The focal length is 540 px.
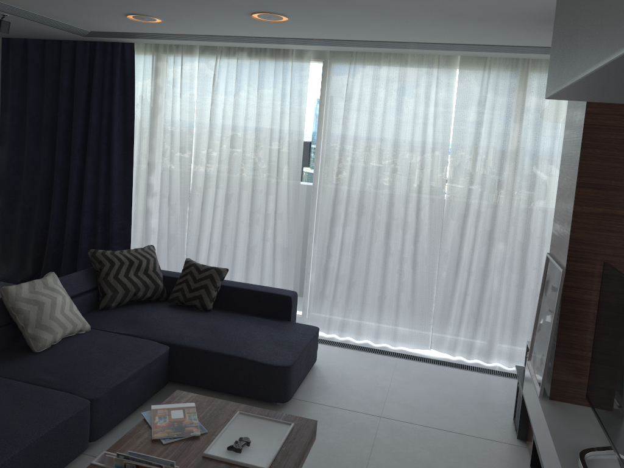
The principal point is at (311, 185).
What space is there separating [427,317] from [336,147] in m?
1.69

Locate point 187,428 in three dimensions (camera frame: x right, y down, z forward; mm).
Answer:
(-590, 1155, 2561)

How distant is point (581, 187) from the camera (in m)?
2.75

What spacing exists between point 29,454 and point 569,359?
267 centimetres

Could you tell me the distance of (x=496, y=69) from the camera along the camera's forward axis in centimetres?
441

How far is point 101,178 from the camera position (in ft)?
17.7

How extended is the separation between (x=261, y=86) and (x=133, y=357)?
8.56 ft

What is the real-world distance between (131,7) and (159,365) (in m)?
2.39

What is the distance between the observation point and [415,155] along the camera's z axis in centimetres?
463

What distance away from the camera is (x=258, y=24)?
384cm

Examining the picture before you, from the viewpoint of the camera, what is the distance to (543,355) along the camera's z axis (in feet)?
9.73

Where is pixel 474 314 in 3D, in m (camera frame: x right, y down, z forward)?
(1.38, 1.09, 4.56)

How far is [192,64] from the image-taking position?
5140 mm

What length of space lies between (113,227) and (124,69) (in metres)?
1.57

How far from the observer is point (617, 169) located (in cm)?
270

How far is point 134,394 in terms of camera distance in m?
3.25

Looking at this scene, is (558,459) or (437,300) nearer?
(558,459)

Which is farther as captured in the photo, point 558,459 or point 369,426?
point 369,426

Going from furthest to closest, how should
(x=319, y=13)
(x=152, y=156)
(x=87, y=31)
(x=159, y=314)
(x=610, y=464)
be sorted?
(x=152, y=156) → (x=87, y=31) → (x=159, y=314) → (x=319, y=13) → (x=610, y=464)

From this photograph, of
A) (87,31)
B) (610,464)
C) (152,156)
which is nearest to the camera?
(610,464)

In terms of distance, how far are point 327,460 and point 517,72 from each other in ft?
10.5

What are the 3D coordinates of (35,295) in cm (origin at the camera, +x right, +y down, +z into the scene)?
(-177, 70, 345)

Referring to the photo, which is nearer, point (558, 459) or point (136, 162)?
point (558, 459)
